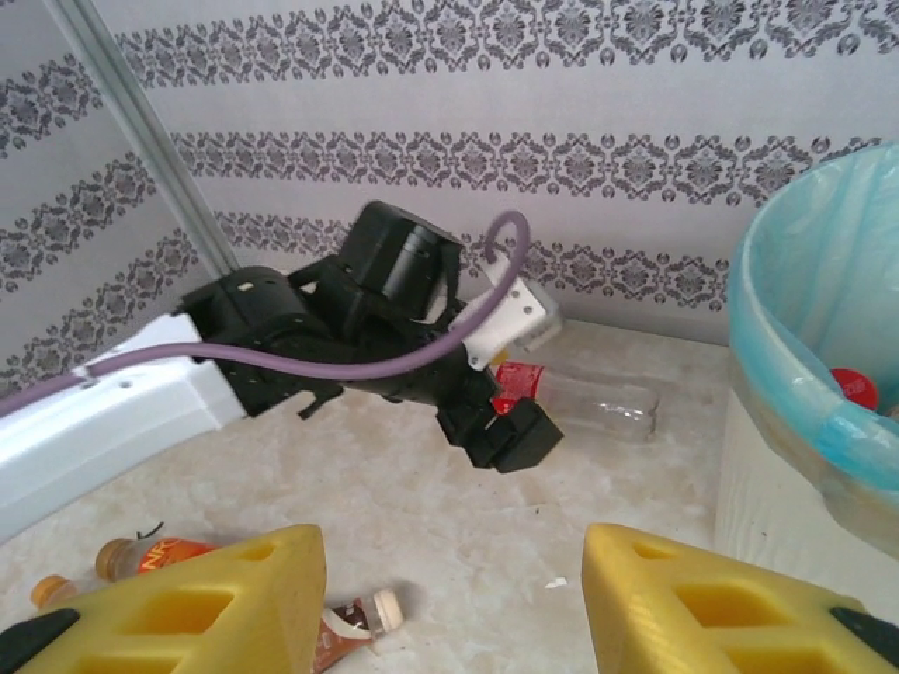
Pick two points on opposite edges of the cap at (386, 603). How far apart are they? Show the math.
Physical span ≈ 3.2 cm
Edges: (381, 590), (396, 628)
Span in pixels = sqrt((396 - 381)^2 + (628 - 590)^2) = 41 px
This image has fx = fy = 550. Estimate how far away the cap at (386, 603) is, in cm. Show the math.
Distance from the camera = focal length * physical span / span in pixels = 550 * 3.2 / 41 = 42.9 cm
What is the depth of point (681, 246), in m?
0.581
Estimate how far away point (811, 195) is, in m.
0.318
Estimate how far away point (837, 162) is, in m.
0.318
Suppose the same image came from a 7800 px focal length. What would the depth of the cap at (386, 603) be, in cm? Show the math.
Distance from the camera = focal length * physical span / span in pixels = 7800 * 3.2 / 41 = 608.8 cm
